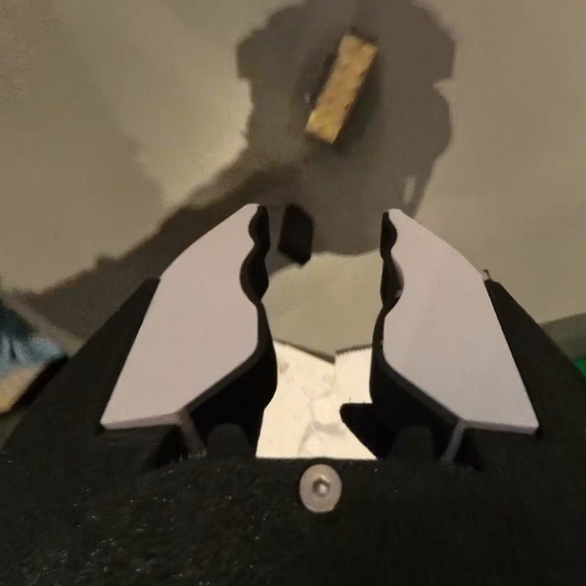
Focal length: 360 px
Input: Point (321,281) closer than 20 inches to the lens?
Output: yes
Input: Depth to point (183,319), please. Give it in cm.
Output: About 8.5 centimeters from the camera.
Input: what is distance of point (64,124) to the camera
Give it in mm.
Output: It's about 193 millimeters away.
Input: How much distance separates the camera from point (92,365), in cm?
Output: About 7.7 centimeters from the camera.
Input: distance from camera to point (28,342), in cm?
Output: I'd say 37.3 centimeters.
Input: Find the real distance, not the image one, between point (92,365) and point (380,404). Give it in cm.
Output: Approximately 5.7 centimeters.
